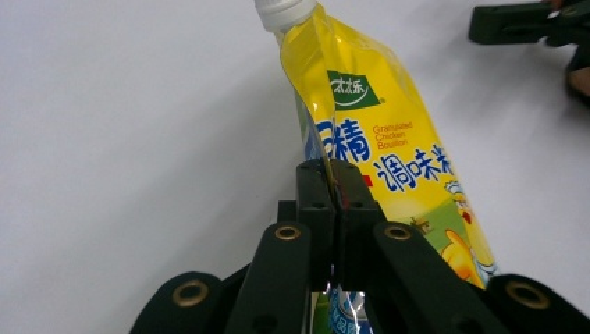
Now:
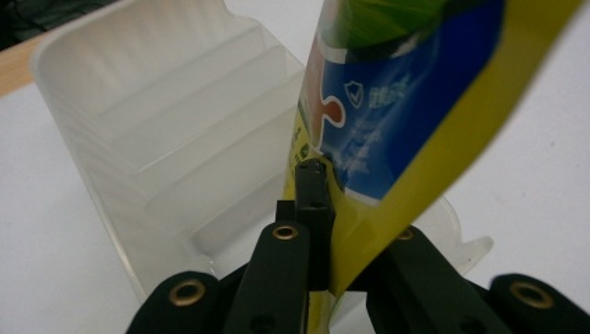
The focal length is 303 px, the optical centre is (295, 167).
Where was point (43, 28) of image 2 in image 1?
out of view
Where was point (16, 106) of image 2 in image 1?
out of view
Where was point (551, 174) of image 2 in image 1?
out of view
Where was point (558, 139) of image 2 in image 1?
hidden
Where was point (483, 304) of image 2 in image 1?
on the gripper
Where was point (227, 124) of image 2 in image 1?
out of view
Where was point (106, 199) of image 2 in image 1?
out of view
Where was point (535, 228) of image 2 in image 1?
out of view
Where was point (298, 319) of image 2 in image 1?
on the gripper
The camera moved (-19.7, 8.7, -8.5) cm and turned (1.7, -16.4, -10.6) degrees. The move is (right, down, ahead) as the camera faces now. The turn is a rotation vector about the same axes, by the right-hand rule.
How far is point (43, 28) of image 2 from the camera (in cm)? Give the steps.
Match in image 1: out of view, so can't triangulate
Estimated depth ≈ 128.2 cm
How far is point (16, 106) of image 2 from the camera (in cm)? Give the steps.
Match in image 1: out of view, so can't triangulate
Estimated depth ≈ 27.3 cm
